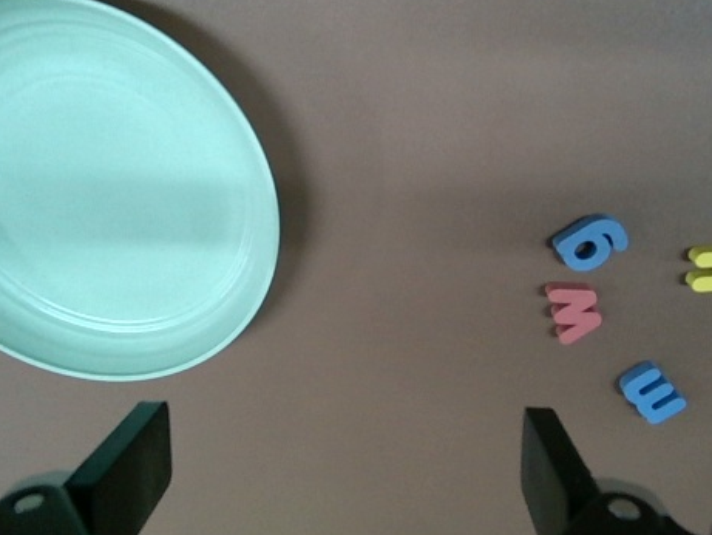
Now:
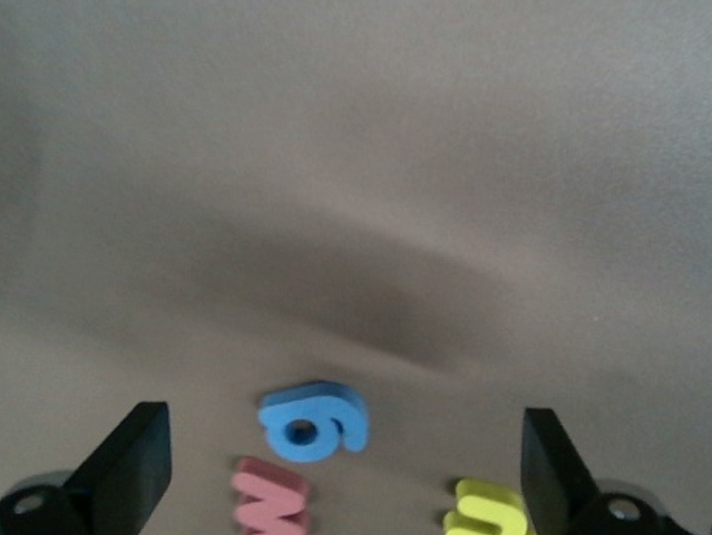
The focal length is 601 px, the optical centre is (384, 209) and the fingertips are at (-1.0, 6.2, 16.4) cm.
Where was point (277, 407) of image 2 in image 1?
[566, 240]
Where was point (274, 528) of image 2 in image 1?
[581, 319]
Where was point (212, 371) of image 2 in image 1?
[516, 234]
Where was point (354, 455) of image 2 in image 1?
[622, 253]
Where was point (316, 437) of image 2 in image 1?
[595, 250]
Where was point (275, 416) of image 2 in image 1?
[566, 246]
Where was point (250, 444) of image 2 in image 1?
[553, 271]
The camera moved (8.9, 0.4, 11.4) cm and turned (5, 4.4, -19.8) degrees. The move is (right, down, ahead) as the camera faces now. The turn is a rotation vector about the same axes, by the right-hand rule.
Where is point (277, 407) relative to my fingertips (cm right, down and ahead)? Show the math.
Match in image 1: (566, 240)
Lens distortion: small
Without the rotation = (566, 240) rotated by (-5, -4.4, 19.8) degrees = (490, 343)
Parallax in x = 490 - 277 = 213 px
Pixels from centre = 490 - 384 = 106 px
Depth = (focal length * move right - pixels from centre * move ahead) / parallax = (601 * 8.9 - 106 * 11.4) / 213 = (5348.9 - 1208.4) / 213 = 4140.5 / 213 = 19.4 cm
Right of the camera = (x - centre x) * depth / focal length = (277 - 384) * 19.4 / 601 = -3.5 cm
Down from the camera = (y - centre y) * depth / focal length = (407 - 209) * 19.4 / 601 = 6.4 cm
Offset = (right, down, depth) - fingertips = (-3.5, 6.4, 19.4) - (-1.0, 6.2, 16.4) = (-2.5, 0.2, 3.0) cm
If I closed now, would that point be between the fingertips? no
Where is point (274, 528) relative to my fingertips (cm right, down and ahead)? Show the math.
Match in image 1: (581, 319)
Lens distortion: small
Without the rotation = (581, 319) rotated by (-5, -4.4, 19.8) degrees = (478, 424)
Parallax in x = 478 - 274 = 204 px
Pixels from centre = 478 - 384 = 94 px
Depth = (focal length * move right - pixels from centre * move ahead) / parallax = (601 * 8.9 - 94 * 11.4) / 204 = (5348.9 - 1071.6) / 204 = 4277.3 / 204 = 21.0 cm
Right of the camera = (x - centre x) * depth / focal length = (274 - 384) * 21.0 / 601 = -3.8 cm
Down from the camera = (y - centre y) * depth / focal length = (528 - 209) * 21.0 / 601 = 11.1 cm
Offset = (right, down, depth) - fingertips = (-3.8, 11.1, 21.0) - (-1.0, 6.2, 16.4) = (-2.8, 4.9, 4.6) cm
If I closed now, would that point be between the fingertips? no
